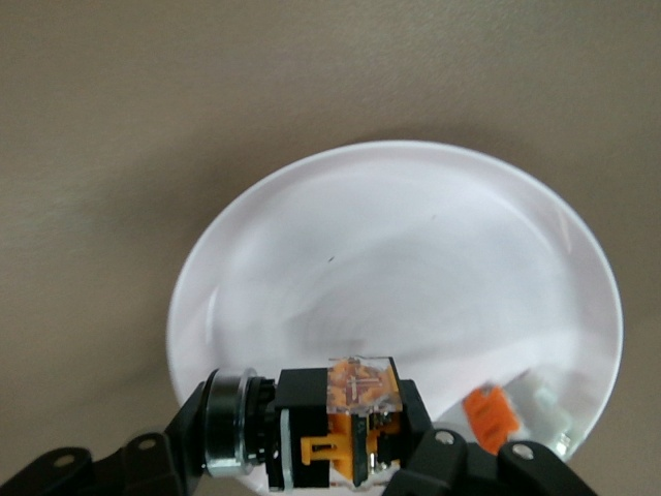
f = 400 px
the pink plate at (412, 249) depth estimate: 17 cm
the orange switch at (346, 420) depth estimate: 12 cm
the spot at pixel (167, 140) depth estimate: 16 cm
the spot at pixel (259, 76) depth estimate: 15 cm
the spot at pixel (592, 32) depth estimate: 14 cm
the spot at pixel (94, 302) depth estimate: 19 cm
